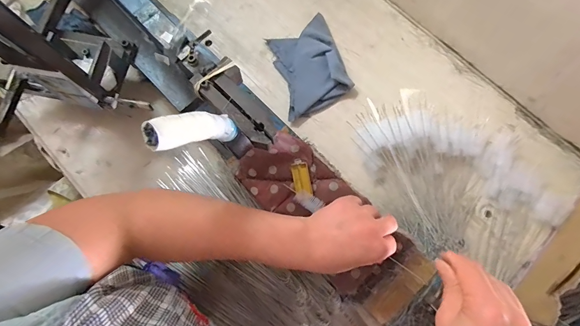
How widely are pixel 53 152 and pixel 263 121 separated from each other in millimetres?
396

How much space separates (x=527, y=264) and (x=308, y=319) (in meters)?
0.333

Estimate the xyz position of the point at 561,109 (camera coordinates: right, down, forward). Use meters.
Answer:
(0.412, -0.081, 0.474)

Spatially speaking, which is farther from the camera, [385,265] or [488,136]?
[488,136]

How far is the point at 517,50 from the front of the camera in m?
0.472

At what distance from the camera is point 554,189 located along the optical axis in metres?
0.474

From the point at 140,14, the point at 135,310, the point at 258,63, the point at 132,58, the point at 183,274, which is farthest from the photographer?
the point at 258,63

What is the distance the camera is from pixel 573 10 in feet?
1.275

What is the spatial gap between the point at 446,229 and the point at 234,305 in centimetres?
32.6

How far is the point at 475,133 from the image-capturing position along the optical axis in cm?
48.6

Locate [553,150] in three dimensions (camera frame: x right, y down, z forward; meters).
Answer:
(0.419, -0.020, 0.495)

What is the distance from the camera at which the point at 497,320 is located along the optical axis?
0.239 meters

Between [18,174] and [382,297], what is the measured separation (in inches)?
28.58

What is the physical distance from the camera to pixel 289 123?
511 mm

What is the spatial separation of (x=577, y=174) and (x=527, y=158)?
0.089 meters

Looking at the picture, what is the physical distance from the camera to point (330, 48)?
523mm

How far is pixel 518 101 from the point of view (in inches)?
20.25

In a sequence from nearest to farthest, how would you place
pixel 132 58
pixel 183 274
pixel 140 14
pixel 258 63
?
pixel 140 14
pixel 183 274
pixel 132 58
pixel 258 63

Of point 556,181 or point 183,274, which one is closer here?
point 183,274

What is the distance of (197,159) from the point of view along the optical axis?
495 millimetres

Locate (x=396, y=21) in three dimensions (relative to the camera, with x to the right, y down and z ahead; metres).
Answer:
(0.188, -0.252, 0.553)

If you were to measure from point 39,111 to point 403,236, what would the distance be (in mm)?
599
